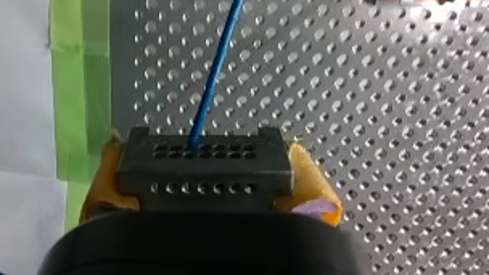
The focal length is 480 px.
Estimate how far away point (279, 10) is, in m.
0.393
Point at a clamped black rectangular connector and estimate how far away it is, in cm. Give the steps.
Location: (229, 176)
Opposite edges: (118, 169), (290, 169)
Apparent size = 290 - 118 = 172 px
Real size ≈ 4.4 cm
Depth = focal length · real size / apparent size = 480 · 4.4 / 172 = 12.3 cm
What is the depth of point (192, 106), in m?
0.417
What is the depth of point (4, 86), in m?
0.423
